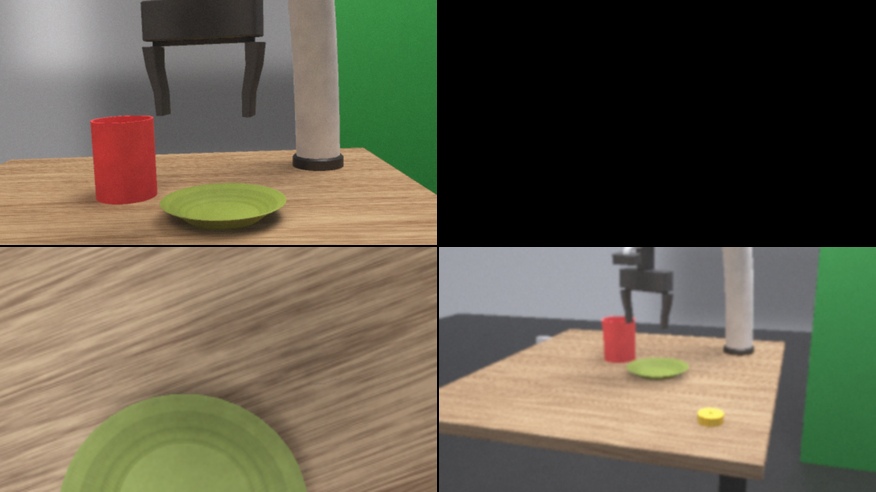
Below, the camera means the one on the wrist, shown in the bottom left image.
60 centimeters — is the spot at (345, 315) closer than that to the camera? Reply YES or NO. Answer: YES
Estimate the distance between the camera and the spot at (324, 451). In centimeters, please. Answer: 28.3 centimeters
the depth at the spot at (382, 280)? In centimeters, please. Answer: 28.2 centimeters
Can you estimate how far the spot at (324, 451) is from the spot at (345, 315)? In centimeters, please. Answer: 9.1 centimeters
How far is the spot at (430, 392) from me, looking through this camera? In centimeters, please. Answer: 28.6 centimeters
